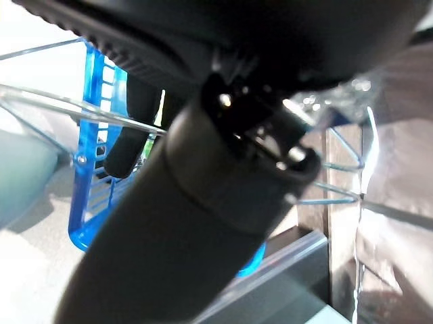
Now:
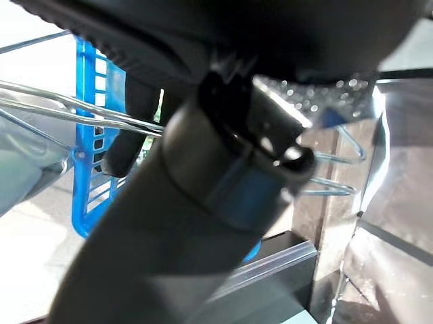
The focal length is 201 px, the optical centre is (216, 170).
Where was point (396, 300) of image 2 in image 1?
[416, 277]
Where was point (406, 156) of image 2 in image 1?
[393, 133]
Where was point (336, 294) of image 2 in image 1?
[356, 285]
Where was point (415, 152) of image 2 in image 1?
[400, 127]
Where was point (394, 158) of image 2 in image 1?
[382, 136]
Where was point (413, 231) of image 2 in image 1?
[417, 201]
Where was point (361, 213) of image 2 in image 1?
[363, 195]
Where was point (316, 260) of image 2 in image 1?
[328, 249]
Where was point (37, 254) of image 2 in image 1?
[45, 272]
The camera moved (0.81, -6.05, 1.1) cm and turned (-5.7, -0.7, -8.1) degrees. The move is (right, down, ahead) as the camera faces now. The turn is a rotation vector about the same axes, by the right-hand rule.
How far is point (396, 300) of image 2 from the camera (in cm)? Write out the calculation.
Same point in image 1: (416, 277)
Lens distortion: too large to triangulate
Depth by eye ≈ 65.3 cm
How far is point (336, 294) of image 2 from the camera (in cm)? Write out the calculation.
Same point in image 1: (356, 285)
Lens distortion: small
Corrected for the turn = (356, 285) rotated by (5.7, 0.7, 8.1) degrees = (336, 278)
Disparity in y = 278 − 294 = -16 px
Pixels from centre = 278 − 170 = 108 px
Depth = (focal length × move down − pixels from centre × move ahead) / disparity = (201 × (-6.05) − 108 × 1.1) / (-16) = (-1216.05 − 118.8) / (-16) = -1334.85 / (-16) = 83.4 cm
